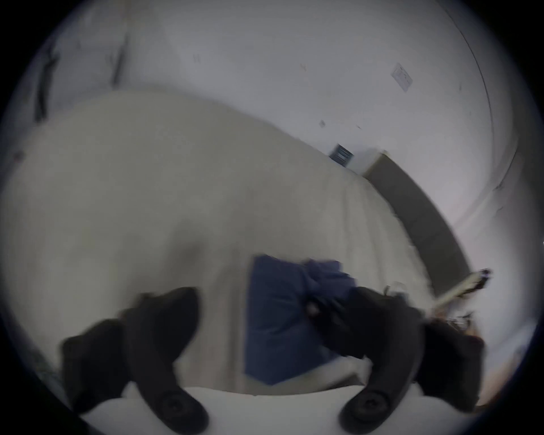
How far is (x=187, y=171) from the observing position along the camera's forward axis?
0.923 ft

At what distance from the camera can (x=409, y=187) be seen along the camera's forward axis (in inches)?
31.97

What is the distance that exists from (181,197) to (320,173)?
56.0cm

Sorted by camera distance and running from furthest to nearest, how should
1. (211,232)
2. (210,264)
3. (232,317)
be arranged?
1. (211,232)
2. (210,264)
3. (232,317)

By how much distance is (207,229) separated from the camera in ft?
0.752

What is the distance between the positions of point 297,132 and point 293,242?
100.5cm

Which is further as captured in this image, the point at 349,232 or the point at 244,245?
the point at 349,232

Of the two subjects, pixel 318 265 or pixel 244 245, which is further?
pixel 318 265

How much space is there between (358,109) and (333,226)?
1065 millimetres

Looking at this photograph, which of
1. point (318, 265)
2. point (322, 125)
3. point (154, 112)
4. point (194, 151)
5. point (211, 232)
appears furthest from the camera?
point (322, 125)

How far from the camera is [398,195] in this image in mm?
876

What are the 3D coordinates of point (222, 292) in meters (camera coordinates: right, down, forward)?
(-0.063, 0.095, 0.184)

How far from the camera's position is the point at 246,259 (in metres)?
0.233

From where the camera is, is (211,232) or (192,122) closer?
(211,232)

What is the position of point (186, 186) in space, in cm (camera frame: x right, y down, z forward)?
(-15.1, -5.6, 25.7)

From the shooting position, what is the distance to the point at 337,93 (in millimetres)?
827

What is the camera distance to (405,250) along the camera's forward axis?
642mm

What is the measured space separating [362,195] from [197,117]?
0.852 m

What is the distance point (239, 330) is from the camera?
0.540ft

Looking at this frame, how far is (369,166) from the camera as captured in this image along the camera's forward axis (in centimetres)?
119.9

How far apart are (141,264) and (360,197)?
860mm

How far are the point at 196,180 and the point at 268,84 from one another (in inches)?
36.87

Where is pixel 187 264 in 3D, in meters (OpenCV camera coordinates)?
(-0.109, 0.060, 0.183)
